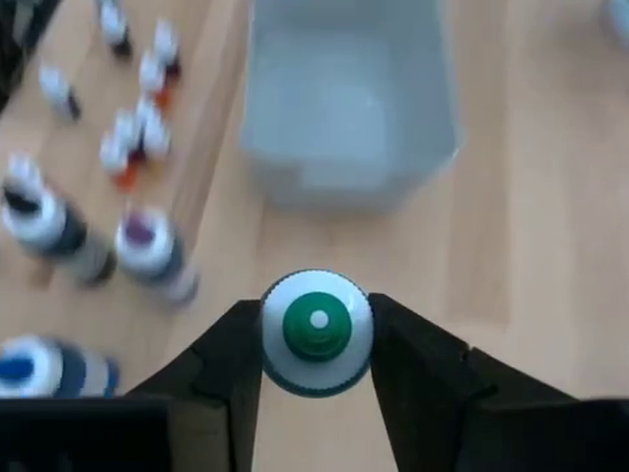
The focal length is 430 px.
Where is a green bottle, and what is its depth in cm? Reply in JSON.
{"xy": [316, 314], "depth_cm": 9.1}
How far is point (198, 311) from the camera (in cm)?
29.5
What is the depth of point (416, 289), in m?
0.306
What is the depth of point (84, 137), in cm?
34.3
